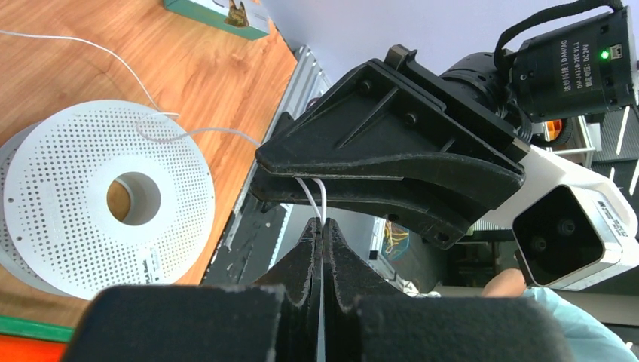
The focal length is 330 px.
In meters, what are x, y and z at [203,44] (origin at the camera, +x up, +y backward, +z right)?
(0.219, -0.508, -0.192)

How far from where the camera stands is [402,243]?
54.66 inches

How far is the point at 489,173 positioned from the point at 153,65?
44.4 cm

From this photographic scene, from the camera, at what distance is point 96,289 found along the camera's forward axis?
0.952 ft

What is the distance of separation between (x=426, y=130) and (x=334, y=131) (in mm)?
48

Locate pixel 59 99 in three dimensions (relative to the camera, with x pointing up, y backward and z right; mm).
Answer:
(88, -335, -277)

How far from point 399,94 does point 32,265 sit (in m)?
0.302

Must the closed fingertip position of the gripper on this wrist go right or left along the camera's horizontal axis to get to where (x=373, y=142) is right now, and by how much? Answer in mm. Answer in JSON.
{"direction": "right", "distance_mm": 24}

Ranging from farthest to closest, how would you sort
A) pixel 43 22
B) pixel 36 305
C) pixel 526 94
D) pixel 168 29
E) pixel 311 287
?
pixel 168 29 → pixel 43 22 → pixel 36 305 → pixel 526 94 → pixel 311 287

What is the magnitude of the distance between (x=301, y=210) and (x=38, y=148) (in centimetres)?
46.9

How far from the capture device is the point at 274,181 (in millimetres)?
160

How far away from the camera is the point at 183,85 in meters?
0.469

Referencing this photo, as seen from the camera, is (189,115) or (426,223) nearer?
(426,223)

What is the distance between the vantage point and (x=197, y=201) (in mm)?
393

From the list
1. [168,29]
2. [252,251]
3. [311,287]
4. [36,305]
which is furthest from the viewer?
[252,251]

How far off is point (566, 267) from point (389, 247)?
3.605ft

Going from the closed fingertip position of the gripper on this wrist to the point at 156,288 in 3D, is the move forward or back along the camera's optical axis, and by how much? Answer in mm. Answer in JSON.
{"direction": "back", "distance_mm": 115}

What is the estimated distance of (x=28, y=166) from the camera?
25.7cm

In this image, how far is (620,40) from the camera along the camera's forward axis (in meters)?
0.168

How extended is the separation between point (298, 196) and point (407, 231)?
53.83 inches

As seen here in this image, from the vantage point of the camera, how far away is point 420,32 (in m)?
0.692

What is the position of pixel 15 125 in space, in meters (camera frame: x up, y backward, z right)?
(0.055, -0.304, -0.293)

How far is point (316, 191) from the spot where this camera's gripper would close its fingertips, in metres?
0.020

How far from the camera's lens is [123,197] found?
1.246 feet

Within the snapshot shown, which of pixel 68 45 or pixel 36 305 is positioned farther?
pixel 68 45

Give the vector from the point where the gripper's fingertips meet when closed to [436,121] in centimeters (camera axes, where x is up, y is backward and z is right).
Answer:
(4.9, -1.1, 5.6)

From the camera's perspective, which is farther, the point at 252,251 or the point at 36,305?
the point at 252,251
